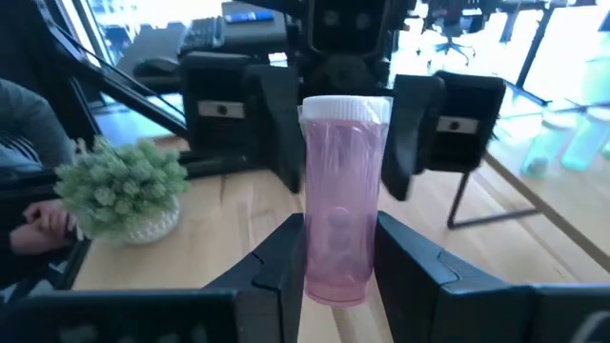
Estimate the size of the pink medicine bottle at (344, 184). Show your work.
Physical size ≈ 6.4 cm
Edge pixels: (344, 97), (344, 305)
Apparent size = 305 - 97 = 208 px
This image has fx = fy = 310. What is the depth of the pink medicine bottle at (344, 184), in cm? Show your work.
Depth = focal length × physical size / apparent size = 310 × 6.4 / 208 = 9.5 cm
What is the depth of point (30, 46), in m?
0.389
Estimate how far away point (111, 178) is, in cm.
37.2
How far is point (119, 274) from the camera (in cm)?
40.5
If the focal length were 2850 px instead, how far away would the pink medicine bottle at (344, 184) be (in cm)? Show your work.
Depth = focal length × physical size / apparent size = 2850 × 6.4 / 208 = 87.7 cm
